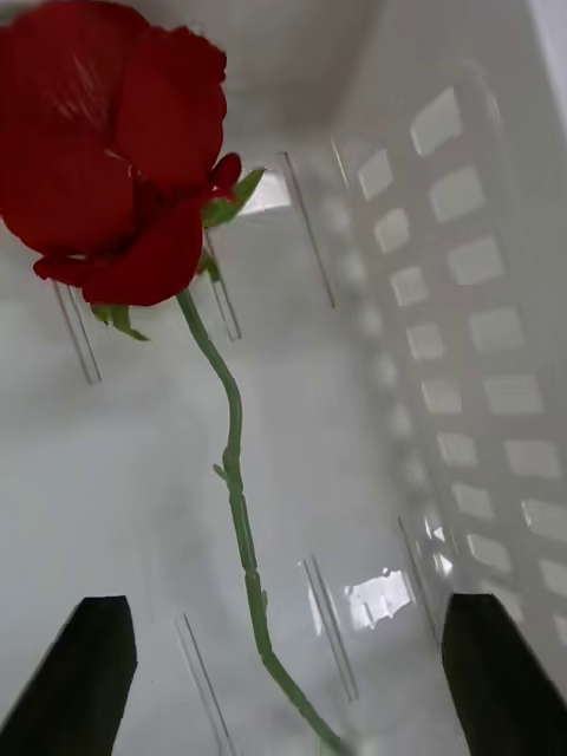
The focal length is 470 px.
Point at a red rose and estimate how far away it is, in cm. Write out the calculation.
Pixel: (111, 152)
Endpoints: (120, 6), (120, 305)
Apparent size = 305 - 6 = 299 px
Actual size ≈ 8.0 cm
Distance from the camera = focal length * actual size / apparent size = 470 * 8.0 / 299 = 12.6 cm
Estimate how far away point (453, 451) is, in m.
0.207
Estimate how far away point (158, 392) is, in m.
0.195
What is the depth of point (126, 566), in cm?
19.0
